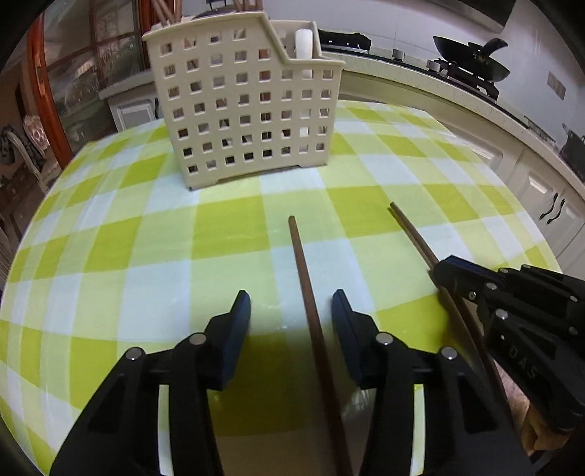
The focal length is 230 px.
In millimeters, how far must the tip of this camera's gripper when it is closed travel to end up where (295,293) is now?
6

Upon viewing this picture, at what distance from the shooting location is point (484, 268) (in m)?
0.106

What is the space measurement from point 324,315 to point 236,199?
0.120 meters

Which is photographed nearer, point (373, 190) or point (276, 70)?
point (276, 70)

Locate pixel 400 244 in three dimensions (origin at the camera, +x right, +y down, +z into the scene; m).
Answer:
(0.084, 0.002, 0.160)

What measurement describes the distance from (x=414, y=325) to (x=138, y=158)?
35.6 cm

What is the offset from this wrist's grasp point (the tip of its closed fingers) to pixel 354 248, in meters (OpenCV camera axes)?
(0.045, -0.030, 0.027)

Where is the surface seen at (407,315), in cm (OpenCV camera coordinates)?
(7.3, 4.7, 12.5)

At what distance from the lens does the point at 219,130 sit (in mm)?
157

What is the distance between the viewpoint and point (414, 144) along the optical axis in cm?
27.5

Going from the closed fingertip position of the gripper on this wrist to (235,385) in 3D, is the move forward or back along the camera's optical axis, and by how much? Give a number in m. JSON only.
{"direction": "back", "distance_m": 0.031}

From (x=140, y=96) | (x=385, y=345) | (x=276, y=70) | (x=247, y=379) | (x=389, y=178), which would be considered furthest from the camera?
(x=140, y=96)

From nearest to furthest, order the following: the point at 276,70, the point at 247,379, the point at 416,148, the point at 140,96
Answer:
the point at 247,379, the point at 276,70, the point at 416,148, the point at 140,96

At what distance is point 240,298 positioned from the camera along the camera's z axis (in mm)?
113

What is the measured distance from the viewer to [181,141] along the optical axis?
15.2cm

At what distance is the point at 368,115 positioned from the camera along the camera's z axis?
33.3cm

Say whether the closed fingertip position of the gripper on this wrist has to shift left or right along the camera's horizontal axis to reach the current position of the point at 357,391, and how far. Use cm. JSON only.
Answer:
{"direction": "right", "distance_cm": 3.5}

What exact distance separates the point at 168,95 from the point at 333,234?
0.529 ft

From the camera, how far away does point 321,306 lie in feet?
0.425

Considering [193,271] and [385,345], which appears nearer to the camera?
[385,345]

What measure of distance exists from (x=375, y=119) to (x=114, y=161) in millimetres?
425

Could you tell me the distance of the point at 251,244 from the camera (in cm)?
15.7

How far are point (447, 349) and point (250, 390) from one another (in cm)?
9.5

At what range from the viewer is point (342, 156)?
236mm

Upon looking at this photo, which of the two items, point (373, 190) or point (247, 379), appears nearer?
point (247, 379)

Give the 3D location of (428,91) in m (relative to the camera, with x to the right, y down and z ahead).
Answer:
(0.304, -0.333, 0.352)

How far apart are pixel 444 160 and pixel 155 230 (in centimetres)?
36.2
